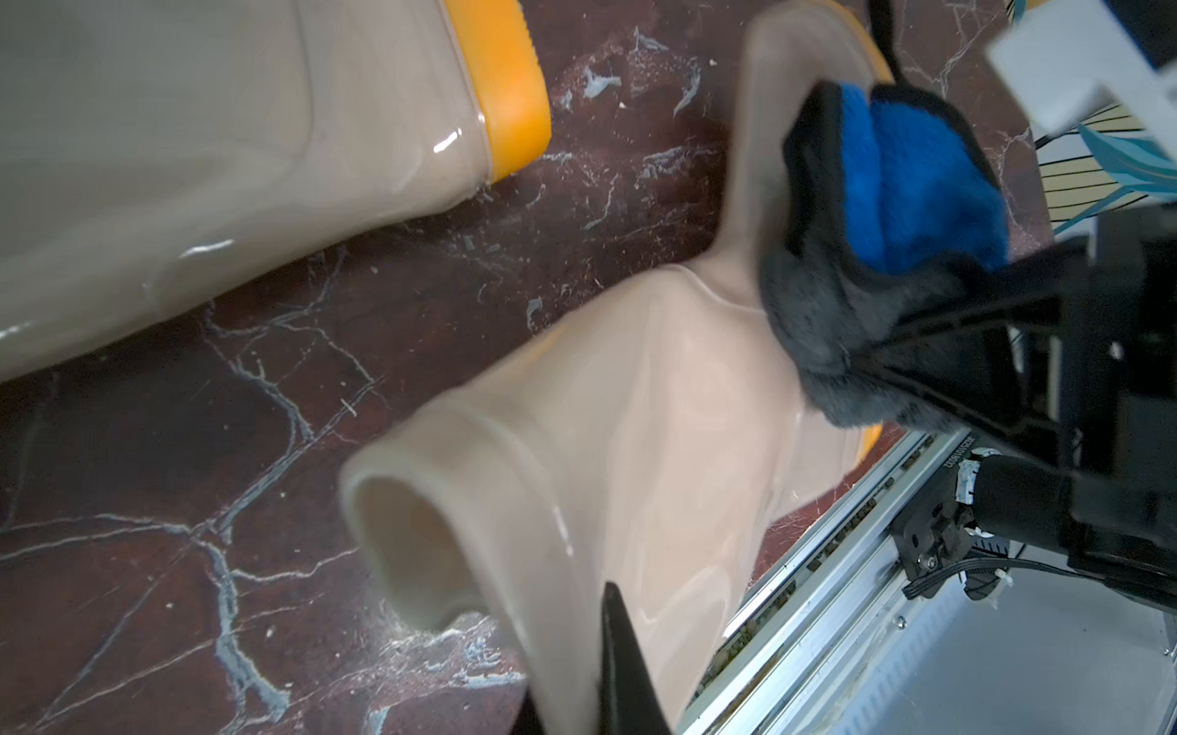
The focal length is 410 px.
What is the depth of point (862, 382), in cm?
19.0
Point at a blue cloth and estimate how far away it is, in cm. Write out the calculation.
Pixel: (921, 200)
Opposite edges: (920, 107), (927, 260)
Size in pixels = √((927 - 920)² + (260 - 107)²) = 153 px
Physical size ≈ 6.1 cm
Depth = focal length × physical size / size in pixels = 410 × 6.1 / 153 = 16.3 cm
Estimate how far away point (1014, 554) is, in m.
0.34
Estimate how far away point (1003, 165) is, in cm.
39.4
